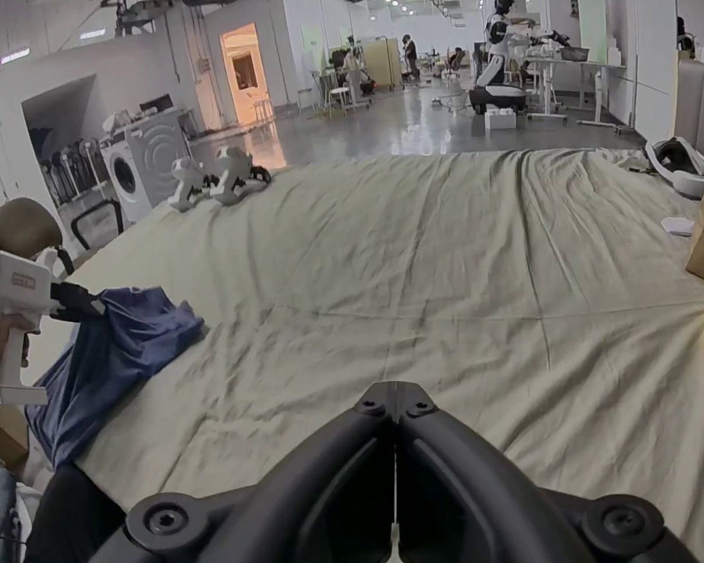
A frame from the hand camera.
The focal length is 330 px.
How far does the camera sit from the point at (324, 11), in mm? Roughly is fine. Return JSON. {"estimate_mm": 5725}
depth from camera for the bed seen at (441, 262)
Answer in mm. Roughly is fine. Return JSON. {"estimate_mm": 540}
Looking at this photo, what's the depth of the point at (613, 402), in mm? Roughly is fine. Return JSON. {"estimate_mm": 270}
